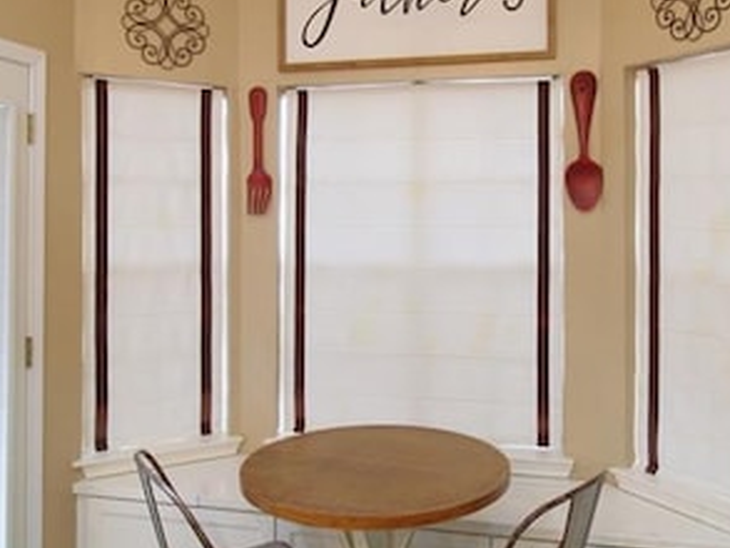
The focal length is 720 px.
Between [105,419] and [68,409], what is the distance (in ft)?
0.51

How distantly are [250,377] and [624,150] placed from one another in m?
1.77

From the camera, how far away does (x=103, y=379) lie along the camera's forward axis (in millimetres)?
2947

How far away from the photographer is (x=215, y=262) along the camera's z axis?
309 cm

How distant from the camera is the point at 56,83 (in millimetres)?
2737

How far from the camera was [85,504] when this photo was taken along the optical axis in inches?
114

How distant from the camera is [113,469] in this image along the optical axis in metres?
2.93

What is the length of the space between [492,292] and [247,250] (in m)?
1.04

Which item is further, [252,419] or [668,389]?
[252,419]

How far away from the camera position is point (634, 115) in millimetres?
2624

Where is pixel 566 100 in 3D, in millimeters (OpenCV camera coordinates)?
(782, -672, 2709)

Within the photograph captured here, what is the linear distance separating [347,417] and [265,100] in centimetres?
136

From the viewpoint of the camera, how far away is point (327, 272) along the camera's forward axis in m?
3.04

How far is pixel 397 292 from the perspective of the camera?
2975mm

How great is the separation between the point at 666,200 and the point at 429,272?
945 millimetres

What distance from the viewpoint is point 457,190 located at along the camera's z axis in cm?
288

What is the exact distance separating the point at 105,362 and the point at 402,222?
131cm

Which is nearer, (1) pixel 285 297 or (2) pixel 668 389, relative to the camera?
(2) pixel 668 389

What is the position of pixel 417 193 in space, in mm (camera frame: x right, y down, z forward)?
(220, -338, 2928)

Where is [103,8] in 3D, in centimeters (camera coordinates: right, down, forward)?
(-103, -105, 283)
